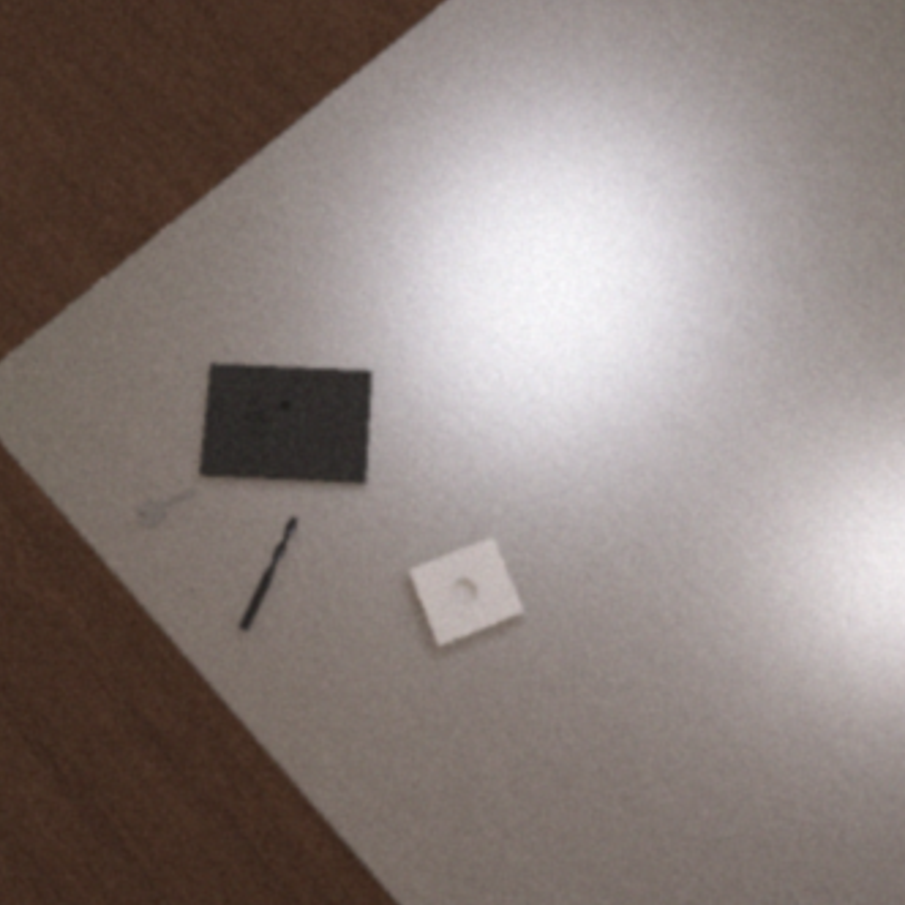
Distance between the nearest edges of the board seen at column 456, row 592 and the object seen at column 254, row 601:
0.10 m
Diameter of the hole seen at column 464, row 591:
0.02 m
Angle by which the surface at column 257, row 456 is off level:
0°
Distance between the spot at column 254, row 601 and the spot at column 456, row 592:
0.16 m
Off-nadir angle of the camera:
14°
